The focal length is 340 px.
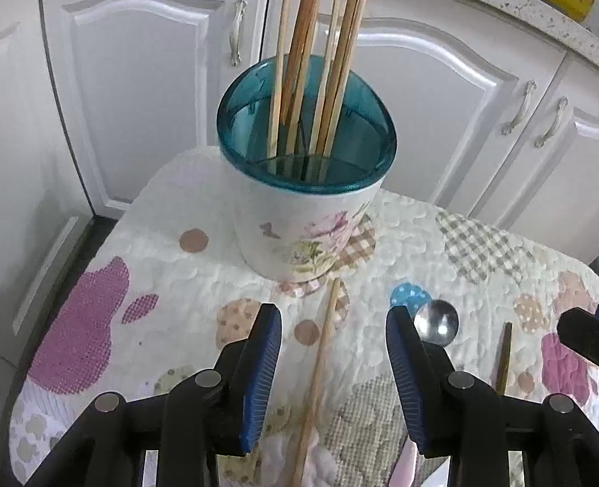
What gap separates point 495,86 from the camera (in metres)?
0.42

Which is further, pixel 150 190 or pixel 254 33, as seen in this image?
pixel 254 33

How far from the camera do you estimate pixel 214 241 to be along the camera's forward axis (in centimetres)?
29.5

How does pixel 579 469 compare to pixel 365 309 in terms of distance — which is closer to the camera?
pixel 579 469

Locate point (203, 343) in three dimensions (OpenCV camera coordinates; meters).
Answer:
(-0.071, 0.072, 0.237)

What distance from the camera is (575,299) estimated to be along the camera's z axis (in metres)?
0.30

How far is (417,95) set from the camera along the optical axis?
462mm

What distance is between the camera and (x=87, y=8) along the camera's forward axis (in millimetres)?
395

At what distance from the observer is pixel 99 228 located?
0.83 m

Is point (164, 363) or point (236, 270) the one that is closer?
point (164, 363)

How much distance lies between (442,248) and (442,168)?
29.0 centimetres

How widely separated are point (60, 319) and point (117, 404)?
21.9cm

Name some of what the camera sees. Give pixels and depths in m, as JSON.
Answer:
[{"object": "chopstick", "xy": [309, 423], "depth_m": 0.210}]

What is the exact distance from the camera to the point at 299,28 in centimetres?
21.7

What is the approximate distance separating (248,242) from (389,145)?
4.79 inches

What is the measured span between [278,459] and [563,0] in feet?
3.53

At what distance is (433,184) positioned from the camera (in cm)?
58.9

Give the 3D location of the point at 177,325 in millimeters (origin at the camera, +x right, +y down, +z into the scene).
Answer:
(-92, 61, 242)
